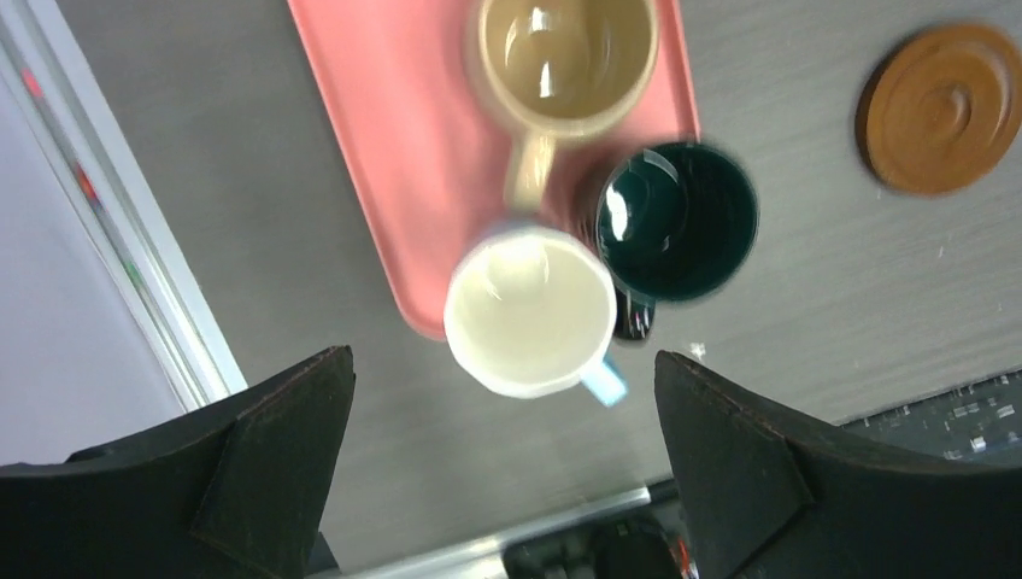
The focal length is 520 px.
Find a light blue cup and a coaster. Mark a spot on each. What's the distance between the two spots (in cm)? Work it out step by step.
Light blue cup: pixel (534, 356), depth ≈ 27.9 cm
Coaster: pixel (941, 109), depth ≈ 34.5 cm
Offset in the image plane ≈ 31.8 cm
Depth offset = 34.5 − 27.9 = 6.6 cm
Straight-line distance = √(offset in the image plane² + depth offset²) = √(31.8² + 6.6²) = 32.5 cm
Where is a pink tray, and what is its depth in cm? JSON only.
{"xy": [423, 145], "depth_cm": 33.8}
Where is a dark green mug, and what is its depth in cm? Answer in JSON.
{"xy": [675, 217], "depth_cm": 34.9}
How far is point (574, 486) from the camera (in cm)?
41.9
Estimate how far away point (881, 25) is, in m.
0.335
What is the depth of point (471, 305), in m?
0.276
